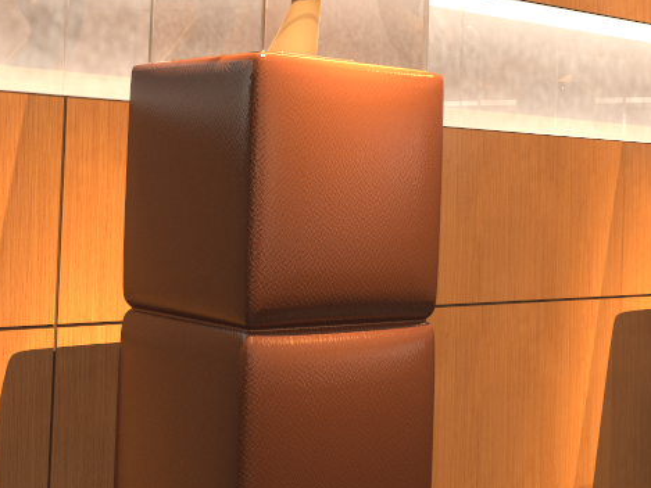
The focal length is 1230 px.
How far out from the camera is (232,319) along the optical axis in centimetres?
220

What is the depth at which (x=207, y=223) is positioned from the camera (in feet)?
7.35

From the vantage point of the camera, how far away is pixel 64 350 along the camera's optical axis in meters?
2.83

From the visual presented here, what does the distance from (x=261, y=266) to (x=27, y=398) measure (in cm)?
88

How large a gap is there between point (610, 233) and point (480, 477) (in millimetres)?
915

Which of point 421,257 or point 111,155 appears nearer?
point 421,257

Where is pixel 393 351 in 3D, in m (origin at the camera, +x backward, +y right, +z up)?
(-2.35, 0.13, -0.20)

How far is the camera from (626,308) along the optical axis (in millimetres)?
4057

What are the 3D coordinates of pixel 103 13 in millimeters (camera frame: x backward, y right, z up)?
(-2838, -510, 532)

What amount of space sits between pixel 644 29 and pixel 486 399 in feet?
4.53

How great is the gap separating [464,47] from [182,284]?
1.54 metres

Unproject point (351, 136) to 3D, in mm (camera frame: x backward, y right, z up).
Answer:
(-2249, 48, 197)

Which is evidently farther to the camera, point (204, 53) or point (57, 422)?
point (57, 422)

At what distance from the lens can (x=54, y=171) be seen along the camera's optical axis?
2.79 meters

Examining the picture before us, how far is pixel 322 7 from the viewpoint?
225cm

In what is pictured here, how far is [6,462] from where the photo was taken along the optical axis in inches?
109

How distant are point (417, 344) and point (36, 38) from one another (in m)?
1.10

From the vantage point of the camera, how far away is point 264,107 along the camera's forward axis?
214 centimetres

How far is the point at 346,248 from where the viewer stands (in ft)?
7.41

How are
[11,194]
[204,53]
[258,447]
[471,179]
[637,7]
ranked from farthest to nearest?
[637,7], [471,179], [11,194], [204,53], [258,447]

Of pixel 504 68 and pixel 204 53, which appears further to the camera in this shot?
pixel 504 68

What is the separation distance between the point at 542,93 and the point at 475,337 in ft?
2.58

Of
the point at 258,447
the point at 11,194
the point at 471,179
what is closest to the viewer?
the point at 258,447
